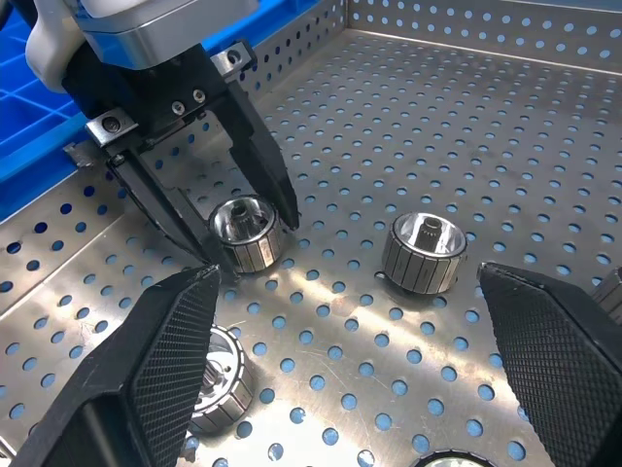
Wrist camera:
- If the gripper is at the image centre, which way, right or left, must it move in the image to reach the blue tray located at [35, 143]? Format: JSON
- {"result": "left"}
- If you counted objects on each side of the photo's vertical midline, which side's count, left or right, would leave out the shiny silver metal roller? Format: JSON
- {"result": "left"}
